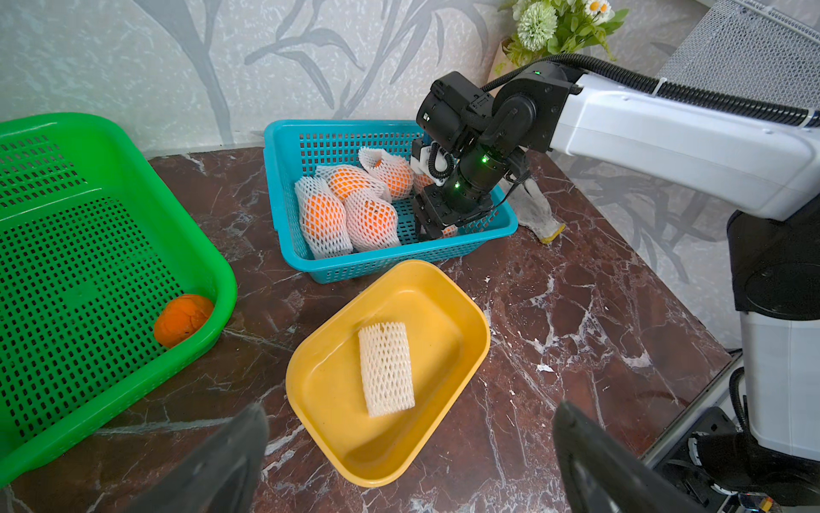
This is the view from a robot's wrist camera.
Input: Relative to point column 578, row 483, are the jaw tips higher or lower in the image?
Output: higher
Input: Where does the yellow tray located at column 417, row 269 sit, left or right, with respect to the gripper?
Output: right
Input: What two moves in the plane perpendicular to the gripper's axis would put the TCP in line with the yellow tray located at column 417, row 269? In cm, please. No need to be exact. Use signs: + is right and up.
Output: (1, -12)
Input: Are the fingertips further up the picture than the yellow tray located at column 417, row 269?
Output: no
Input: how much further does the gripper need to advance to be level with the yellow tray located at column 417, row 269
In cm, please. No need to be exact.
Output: 31
